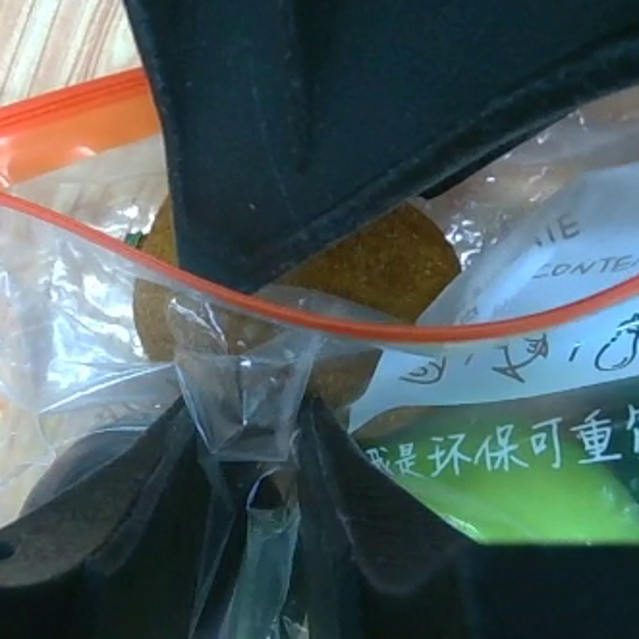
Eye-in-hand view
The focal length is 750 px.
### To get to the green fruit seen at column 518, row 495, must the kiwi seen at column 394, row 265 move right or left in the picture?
right

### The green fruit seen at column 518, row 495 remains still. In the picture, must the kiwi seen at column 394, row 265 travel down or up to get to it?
down

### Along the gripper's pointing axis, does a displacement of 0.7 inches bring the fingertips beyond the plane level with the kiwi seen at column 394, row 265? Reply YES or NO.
NO

